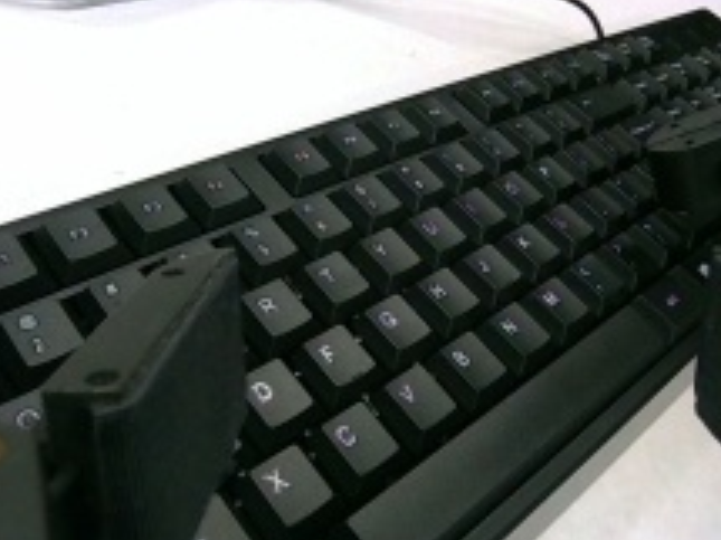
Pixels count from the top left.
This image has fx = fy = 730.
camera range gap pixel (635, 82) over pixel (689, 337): 86 millimeters
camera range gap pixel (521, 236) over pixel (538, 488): 49 millimeters
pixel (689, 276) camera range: 226 millimeters
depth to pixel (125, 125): 243 millimeters
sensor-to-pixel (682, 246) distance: 237 millimeters
